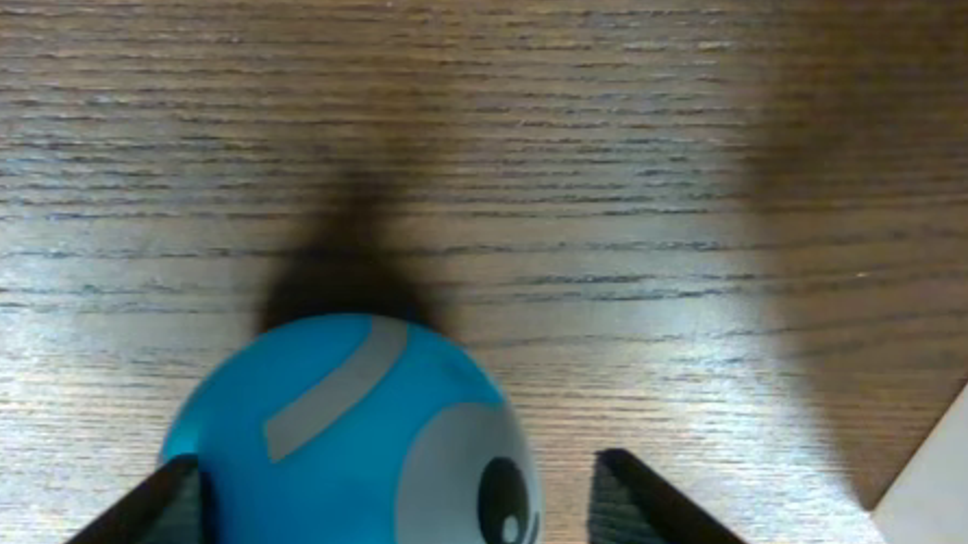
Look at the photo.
### Do you know how far the fingertips are from the blue ball? Measure in mm. Number only.
11

